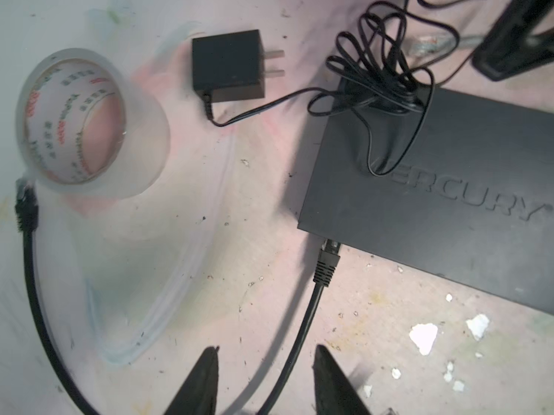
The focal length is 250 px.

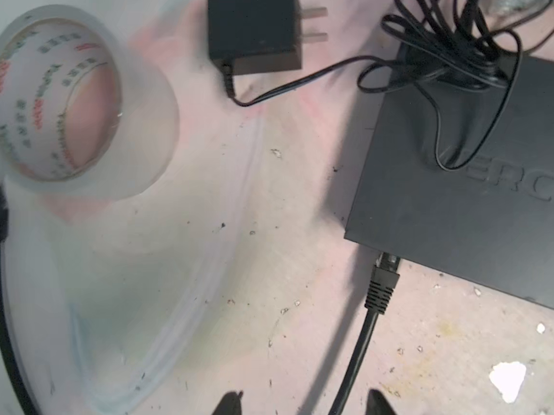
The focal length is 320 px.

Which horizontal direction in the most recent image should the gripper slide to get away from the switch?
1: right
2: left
2
